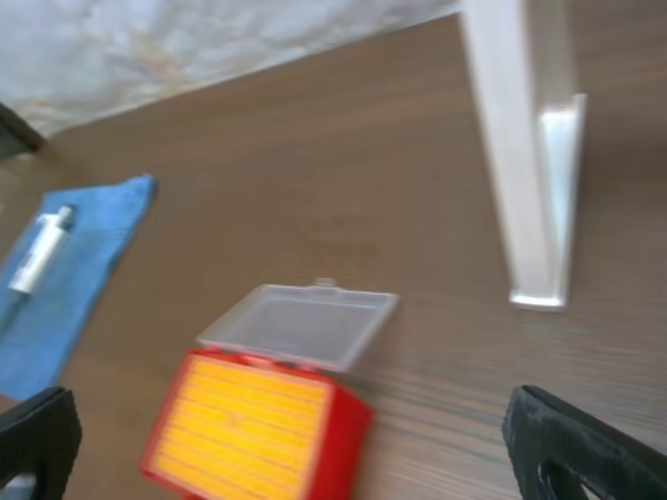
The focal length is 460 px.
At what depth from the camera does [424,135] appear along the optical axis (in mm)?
406

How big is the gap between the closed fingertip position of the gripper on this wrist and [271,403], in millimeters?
178

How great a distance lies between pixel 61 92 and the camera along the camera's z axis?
2.548ft

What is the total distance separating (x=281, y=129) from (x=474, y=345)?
33.0 cm

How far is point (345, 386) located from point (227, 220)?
23.6cm

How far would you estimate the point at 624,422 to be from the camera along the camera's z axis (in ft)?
0.78

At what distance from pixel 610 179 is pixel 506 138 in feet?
0.47

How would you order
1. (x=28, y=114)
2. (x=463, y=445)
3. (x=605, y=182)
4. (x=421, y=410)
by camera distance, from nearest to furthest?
(x=463, y=445)
(x=421, y=410)
(x=605, y=182)
(x=28, y=114)

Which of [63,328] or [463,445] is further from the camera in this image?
[63,328]

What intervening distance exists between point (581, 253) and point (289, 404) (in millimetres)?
199

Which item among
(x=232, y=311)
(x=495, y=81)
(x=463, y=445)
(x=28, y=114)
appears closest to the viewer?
(x=495, y=81)

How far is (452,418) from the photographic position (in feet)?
0.90

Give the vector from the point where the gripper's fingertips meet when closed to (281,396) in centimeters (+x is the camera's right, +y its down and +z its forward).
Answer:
(-2.2, 5.5, 16.5)

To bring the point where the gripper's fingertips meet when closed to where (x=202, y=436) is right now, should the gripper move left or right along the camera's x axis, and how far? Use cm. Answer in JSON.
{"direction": "left", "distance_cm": 7.2}

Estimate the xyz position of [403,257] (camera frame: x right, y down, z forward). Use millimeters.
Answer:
(52, 6, 348)

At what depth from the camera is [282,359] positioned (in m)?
0.28

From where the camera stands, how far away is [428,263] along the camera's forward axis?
0.34 metres

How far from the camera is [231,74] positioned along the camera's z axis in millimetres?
633

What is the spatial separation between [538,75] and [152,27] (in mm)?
572

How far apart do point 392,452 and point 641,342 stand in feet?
0.48

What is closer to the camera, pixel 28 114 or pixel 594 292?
pixel 594 292

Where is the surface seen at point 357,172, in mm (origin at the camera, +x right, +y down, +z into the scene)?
(21, -70, 420)

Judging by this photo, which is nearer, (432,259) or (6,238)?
(432,259)

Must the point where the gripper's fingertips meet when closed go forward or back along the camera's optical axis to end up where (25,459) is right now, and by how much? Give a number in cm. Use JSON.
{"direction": "back", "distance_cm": 2.4}

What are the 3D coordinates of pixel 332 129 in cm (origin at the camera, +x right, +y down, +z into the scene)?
(-0.2, -12.3, 46.9)

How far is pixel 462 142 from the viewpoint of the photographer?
38.1 centimetres

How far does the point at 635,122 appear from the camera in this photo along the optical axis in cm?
32.2
